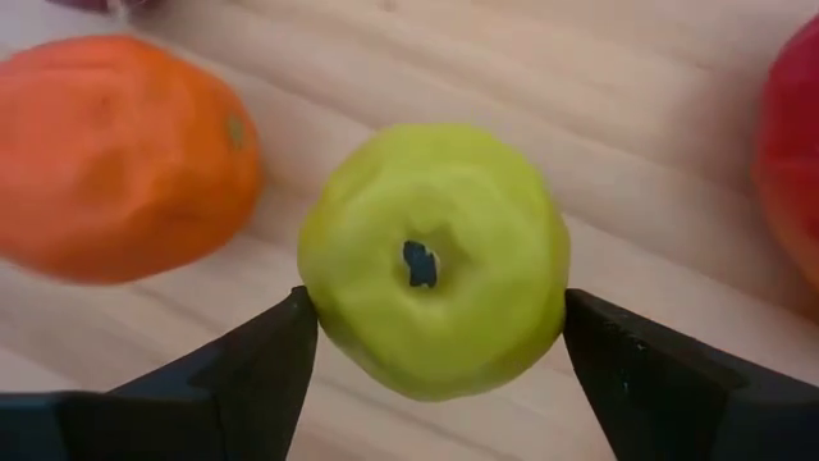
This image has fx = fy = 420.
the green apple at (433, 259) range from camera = 8.9 cm
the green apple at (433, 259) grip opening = 6.5 cm
